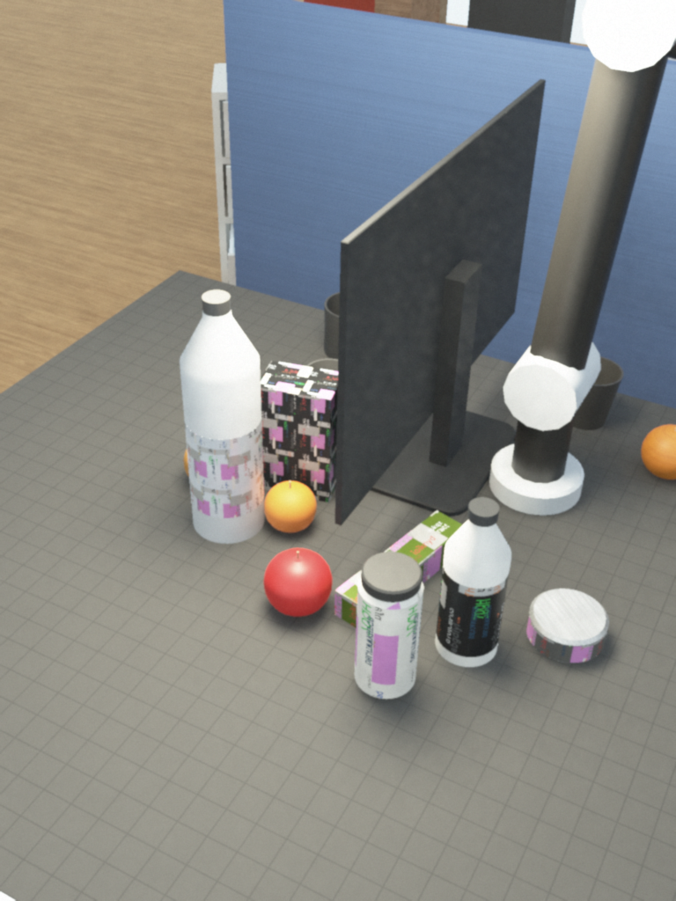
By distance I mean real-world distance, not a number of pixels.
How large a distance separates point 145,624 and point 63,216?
2742mm

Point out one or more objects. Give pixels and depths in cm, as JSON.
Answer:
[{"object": "jar", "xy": [388, 625], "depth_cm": 100.8}, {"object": "box", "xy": [299, 427], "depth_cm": 127.3}]

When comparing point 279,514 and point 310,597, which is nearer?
point 310,597

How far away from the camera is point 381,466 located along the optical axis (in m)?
1.228

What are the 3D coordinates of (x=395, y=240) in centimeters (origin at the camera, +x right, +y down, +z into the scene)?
(5.8, -21.2, 106.1)

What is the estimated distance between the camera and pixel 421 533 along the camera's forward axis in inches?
48.35

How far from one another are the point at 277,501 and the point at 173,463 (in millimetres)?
207

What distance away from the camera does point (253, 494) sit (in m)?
1.241

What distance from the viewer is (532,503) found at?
1304 millimetres

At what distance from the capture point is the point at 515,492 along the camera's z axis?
1.306 metres

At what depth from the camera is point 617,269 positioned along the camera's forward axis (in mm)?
1652

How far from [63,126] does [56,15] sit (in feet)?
5.653

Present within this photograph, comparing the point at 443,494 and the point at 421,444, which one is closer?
the point at 443,494

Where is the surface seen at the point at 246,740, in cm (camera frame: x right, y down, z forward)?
(-9.1, 28.6, 103.5)

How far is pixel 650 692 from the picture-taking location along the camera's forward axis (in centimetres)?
109.3

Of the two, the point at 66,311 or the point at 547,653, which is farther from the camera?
the point at 66,311

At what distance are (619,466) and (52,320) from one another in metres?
2.069

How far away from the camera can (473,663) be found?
1.114 m
